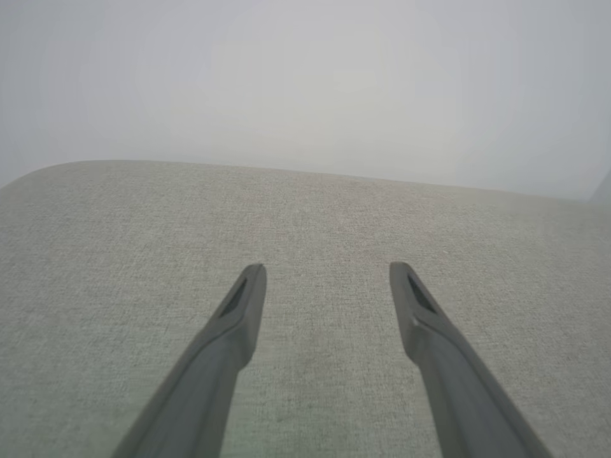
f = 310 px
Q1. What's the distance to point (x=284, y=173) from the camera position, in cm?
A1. 39.4 cm.

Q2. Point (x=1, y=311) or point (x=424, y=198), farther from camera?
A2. Point (x=424, y=198).

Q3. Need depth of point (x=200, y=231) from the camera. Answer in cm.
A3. 28.6 cm.

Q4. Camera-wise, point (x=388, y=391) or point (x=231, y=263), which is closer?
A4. Point (x=388, y=391).

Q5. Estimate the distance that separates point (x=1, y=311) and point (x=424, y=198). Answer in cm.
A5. 38.4 cm.

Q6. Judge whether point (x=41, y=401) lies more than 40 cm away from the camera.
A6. No.

